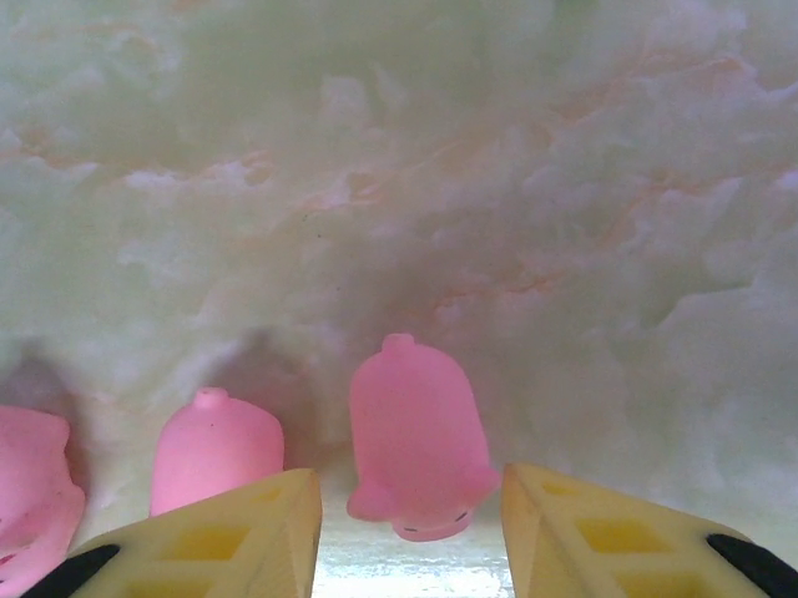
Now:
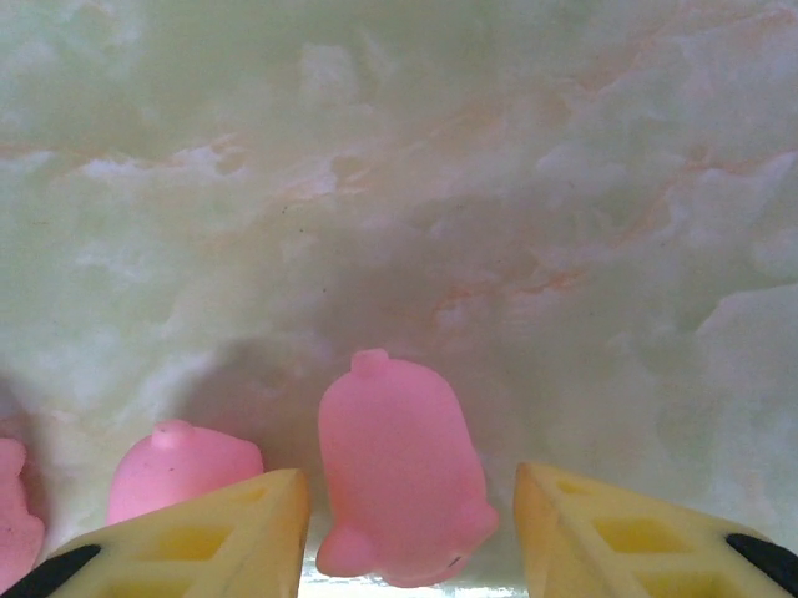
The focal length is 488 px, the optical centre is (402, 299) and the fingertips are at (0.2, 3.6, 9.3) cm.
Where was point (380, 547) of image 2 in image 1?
[400, 500]
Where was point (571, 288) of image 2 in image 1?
[552, 289]
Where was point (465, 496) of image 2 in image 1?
[471, 461]
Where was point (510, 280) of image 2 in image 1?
[500, 282]
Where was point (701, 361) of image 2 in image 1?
[662, 354]
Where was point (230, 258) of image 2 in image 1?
[255, 259]
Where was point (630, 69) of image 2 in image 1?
[603, 103]
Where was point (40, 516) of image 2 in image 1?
[82, 486]
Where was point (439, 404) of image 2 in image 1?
[452, 382]
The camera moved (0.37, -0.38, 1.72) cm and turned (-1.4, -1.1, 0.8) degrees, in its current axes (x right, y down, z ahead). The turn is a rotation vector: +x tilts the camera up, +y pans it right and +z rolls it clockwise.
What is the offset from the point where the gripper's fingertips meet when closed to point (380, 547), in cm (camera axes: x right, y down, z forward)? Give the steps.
Same point in image 1: (400, 500)
Lens distortion: small
With the camera's turn undone = (400, 500) rotated by (1.4, 1.1, -0.8) degrees = (412, 486)
Shift in y = 486 - 547 = -61 px
Pixels from centre = 486 - 299 = 187 px
Depth = (focal length * move down - pixels from centre * move ahead) / shift = (488 * (-0.38) - 187 * 1.72) / (-61) = (-185.44 - 321.64) / (-61) = -507.08 / (-61) = 8.3 cm
Right of the camera = (x - centre x) * depth / focal length = (380 - 402) * 8.3 / 488 = -0.4 cm
Down from the camera = (y - centre y) * depth / focal length = (547 - 299) * 8.3 / 488 = 4.2 cm
From the fingertips = (right, down, depth) - fingertips = (-0.4, 4.2, 8.3) - (0.2, 3.6, 9.3) = (-0.6, 0.6, -1.0) cm
Is that point where the fingertips would close? yes
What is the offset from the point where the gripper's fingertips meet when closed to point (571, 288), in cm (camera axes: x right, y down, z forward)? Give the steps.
Same point in image 1: (552, 289)
Lens distortion: small
With the camera's turn undone = (552, 289) rotated by (1.4, 1.1, -0.8) degrees = (562, 275)
Shift in y = 275 - 288 = -13 px
Pixels from centre = 275 - 299 = -24 px
Depth = (focal length * move down - pixels from centre * move ahead) / shift = (488 * (-0.38) - (-24) * 1.72) / (-13) = (-185.44 - (-41.28)) / (-13) = -144.16 / (-13) = 11.1 cm
Right of the camera = (x - centre x) * depth / focal length = (571 - 402) * 11.1 / 488 = 3.8 cm
Down from the camera = (y - centre y) * depth / focal length = (288 - 299) * 11.1 / 488 = -0.3 cm
From the fingertips = (right, down, depth) - fingertips = (3.8, -0.3, 11.1) - (0.2, 3.6, 9.3) = (3.6, -3.9, 1.8) cm
Is that point where the fingertips would close? no
